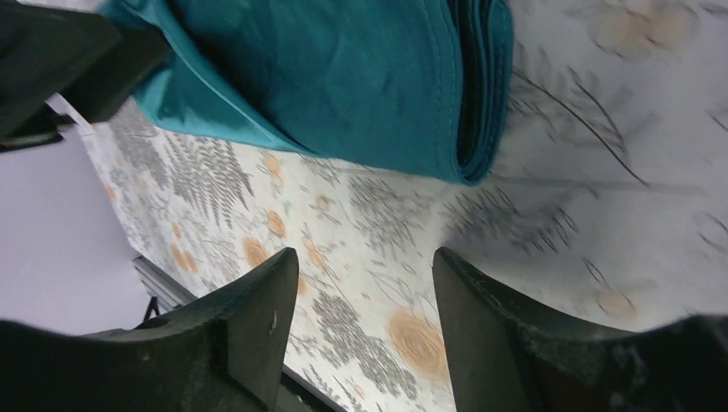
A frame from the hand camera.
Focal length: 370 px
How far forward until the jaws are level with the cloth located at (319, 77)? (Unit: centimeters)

5cm more.

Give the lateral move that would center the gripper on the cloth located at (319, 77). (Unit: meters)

Estimate: 0.02m left.

